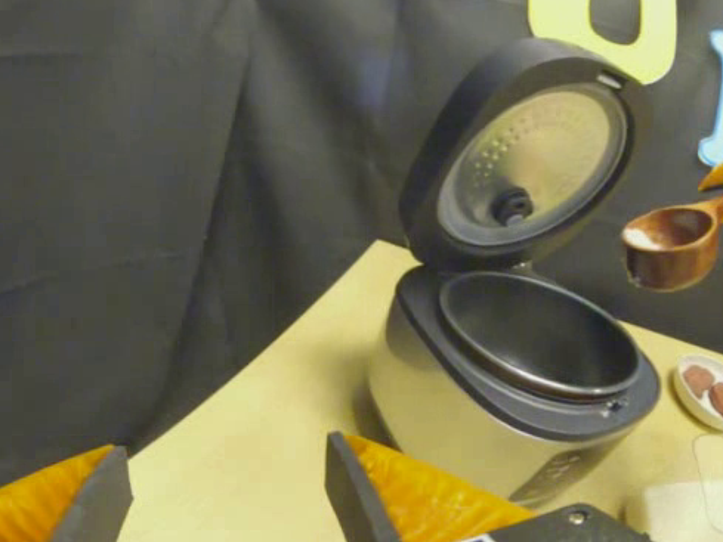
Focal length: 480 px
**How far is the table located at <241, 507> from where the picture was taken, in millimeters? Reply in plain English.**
In camera coordinates, the table located at <241, 507> has a depth of 341 mm.

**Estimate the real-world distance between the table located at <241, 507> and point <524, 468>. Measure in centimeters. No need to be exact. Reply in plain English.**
Measured point to point, the table located at <241, 507> and point <524, 468> are 22 cm apart.

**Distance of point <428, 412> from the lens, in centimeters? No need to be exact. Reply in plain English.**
The range from the camera to point <428, 412> is 38 cm.

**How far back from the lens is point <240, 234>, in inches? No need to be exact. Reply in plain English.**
Measured from the camera, point <240, 234> is 40 in away.

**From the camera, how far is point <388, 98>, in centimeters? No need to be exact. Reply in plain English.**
The range from the camera to point <388, 98> is 85 cm.

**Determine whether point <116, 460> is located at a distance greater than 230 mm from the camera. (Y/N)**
N

